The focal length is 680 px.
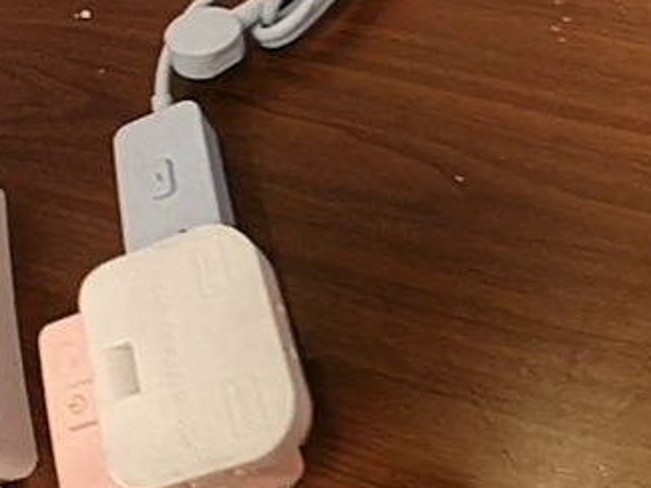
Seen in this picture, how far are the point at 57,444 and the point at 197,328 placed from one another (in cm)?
6.2

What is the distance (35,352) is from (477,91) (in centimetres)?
23.8

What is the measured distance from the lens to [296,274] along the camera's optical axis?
28.4 cm

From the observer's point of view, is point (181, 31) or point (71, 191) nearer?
point (181, 31)

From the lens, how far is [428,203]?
282 millimetres

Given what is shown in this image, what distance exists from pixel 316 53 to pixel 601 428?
0.22 meters

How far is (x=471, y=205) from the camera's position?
27.7 centimetres

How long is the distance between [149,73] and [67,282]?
12.0 cm

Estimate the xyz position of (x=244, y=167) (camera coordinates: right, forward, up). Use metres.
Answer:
(-0.037, 0.311, 0.035)

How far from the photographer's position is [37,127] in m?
0.36

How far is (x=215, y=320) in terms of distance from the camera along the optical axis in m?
0.17

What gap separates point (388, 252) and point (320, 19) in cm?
13.5

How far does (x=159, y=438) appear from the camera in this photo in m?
0.16

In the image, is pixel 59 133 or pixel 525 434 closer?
pixel 525 434

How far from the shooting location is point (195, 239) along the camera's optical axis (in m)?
0.18

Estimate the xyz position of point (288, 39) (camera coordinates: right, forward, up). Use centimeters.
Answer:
(-1.8, 31.9, 9.8)

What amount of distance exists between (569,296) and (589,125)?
7.9cm

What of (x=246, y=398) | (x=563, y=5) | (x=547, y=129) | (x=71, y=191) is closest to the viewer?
(x=246, y=398)

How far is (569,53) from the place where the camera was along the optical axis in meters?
0.29

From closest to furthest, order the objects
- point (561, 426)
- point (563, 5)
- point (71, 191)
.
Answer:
point (561, 426), point (563, 5), point (71, 191)

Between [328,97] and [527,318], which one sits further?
[328,97]

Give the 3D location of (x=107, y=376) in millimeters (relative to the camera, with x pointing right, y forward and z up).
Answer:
(-58, 173, -35)

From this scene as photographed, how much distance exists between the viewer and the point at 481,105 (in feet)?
0.96
